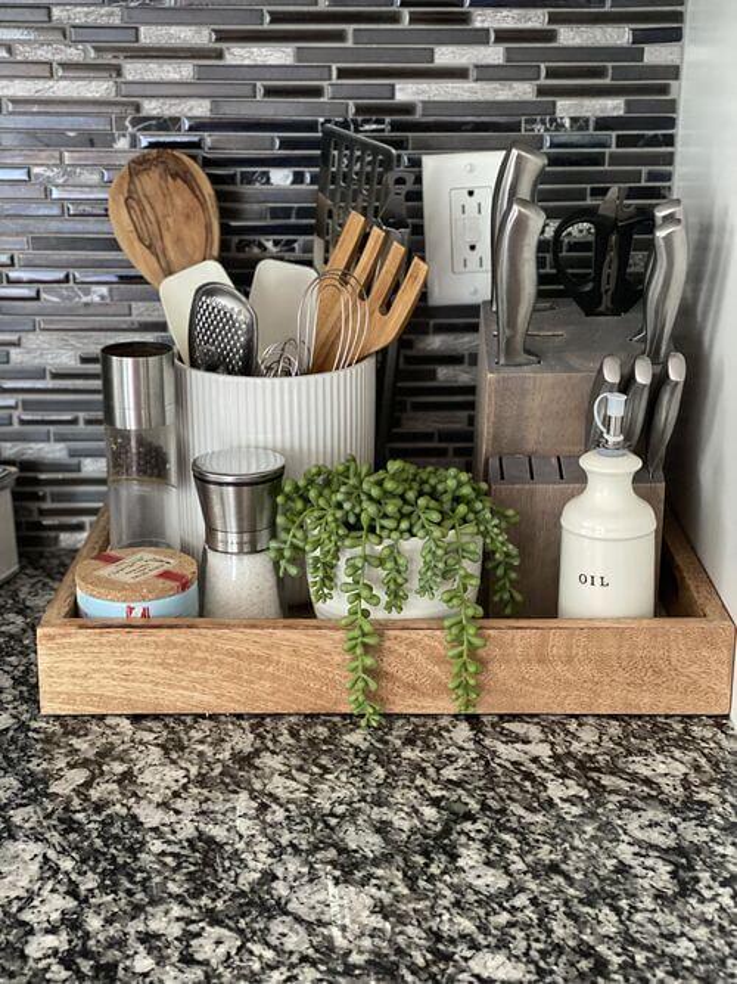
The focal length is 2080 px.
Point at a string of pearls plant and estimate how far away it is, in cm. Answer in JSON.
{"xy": [376, 546], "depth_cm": 134.2}
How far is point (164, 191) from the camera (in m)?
1.56
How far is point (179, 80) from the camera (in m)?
1.56
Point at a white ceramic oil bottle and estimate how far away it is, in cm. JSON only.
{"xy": [609, 531], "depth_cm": 136.3}
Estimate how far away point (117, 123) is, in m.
1.57
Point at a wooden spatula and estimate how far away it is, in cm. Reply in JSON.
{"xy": [168, 230], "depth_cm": 156.1}
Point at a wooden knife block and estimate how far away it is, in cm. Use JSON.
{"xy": [547, 432], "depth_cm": 144.2}
